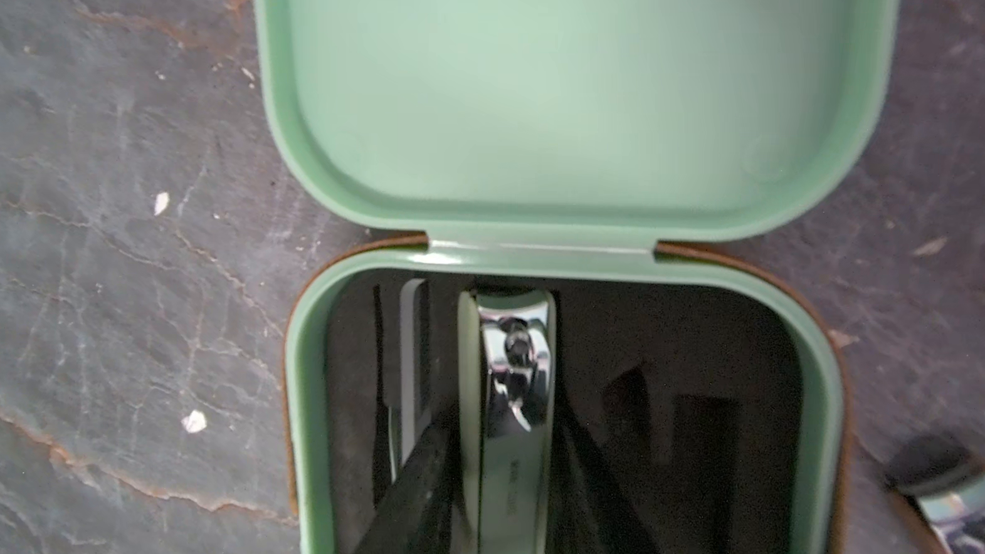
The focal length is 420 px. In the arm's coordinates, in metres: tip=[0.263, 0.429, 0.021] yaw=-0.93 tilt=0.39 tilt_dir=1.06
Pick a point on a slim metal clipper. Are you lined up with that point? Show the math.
Slim metal clipper: pixel (513, 471)
Where the gripper would land: (510, 459)
Error right in the picture ≈ 0.002 m
Error up in the picture ≈ 0.005 m (measured parallel to the ground, though from here the point appears below the landing spot)
Picture right, in the arm's axes = (cos(yaw), sin(yaw)) = (cos(-0.93), sin(-0.93)) = (0.598, -0.802)
Picture up, in the arm's axes = (-sin(yaw), cos(yaw)) = (0.802, 0.598)
Move = error right · picture right + error up · picture up = 0.002 · (0.598, -0.802) + 0.005 · (0.802, 0.598) = (0.005, 0.001) m
Goal = tip + move = (0.263, 0.429) + (0.005, 0.001) = (0.268, 0.430) m
Length of the move = √(0.005² + 0.001²) = 0.005 m
Lined up (within 0.02 m)? 0.005 < 0.02, so yes
